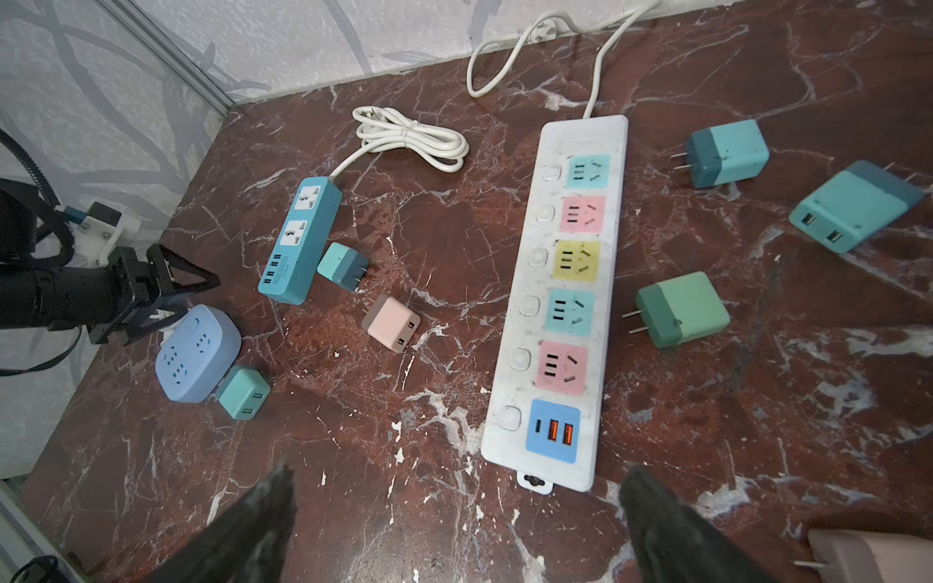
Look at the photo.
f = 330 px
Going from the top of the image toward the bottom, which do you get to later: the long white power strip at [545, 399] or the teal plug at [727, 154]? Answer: the long white power strip
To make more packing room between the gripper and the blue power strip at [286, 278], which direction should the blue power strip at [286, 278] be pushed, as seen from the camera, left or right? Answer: left
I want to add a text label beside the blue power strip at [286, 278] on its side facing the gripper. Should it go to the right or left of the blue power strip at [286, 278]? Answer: right
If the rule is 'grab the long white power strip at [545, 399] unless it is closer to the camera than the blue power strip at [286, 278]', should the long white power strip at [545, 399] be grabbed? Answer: no
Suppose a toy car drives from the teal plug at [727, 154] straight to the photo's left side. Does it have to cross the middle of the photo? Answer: yes
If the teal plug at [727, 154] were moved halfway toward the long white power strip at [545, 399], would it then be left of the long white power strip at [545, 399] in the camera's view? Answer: no
